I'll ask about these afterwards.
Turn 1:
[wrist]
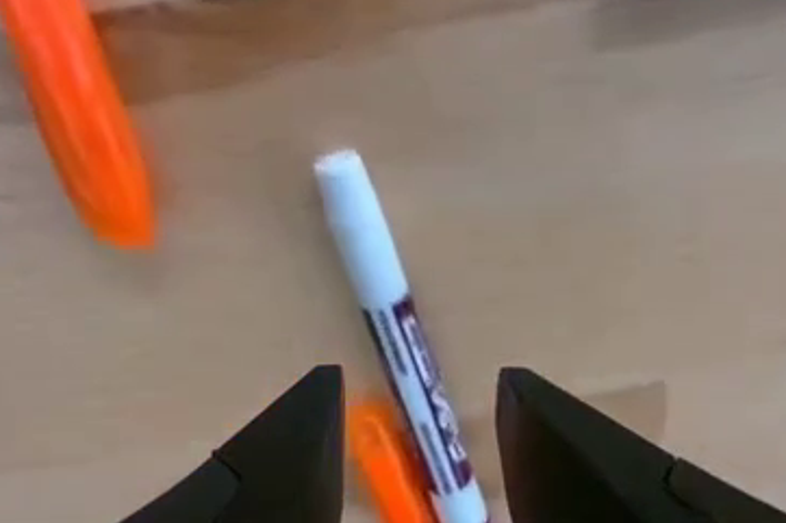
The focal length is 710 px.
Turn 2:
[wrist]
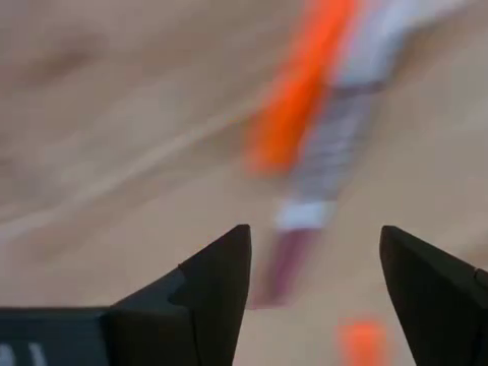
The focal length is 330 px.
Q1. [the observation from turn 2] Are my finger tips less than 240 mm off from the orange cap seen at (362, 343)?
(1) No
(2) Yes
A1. 2

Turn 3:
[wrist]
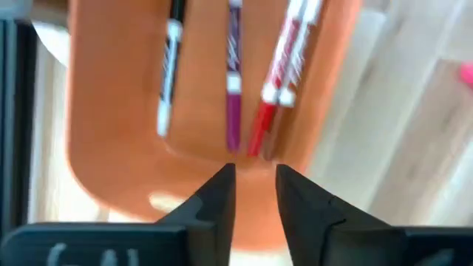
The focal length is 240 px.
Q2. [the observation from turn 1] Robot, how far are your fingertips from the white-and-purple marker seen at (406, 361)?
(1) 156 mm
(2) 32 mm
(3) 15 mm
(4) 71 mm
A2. 2

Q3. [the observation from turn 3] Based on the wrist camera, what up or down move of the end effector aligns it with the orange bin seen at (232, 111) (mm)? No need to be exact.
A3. up by 9 mm

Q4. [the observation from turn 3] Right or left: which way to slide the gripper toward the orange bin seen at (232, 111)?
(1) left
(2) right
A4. 1

